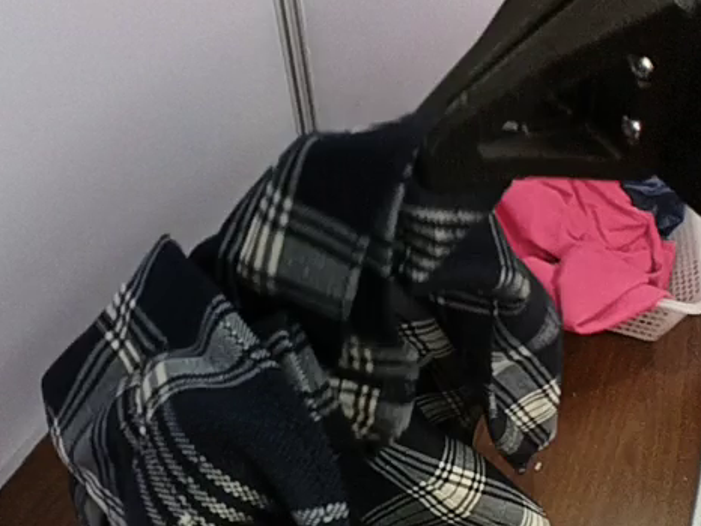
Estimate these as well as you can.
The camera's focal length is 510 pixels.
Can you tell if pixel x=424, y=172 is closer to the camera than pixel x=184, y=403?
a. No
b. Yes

a

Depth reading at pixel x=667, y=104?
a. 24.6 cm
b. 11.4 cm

b

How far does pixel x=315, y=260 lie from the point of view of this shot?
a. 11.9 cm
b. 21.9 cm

a

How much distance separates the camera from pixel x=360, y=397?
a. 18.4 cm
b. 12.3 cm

b

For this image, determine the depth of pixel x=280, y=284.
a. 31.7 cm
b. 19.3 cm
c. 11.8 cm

c

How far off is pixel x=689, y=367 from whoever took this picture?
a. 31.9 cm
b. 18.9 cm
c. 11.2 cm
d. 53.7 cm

d

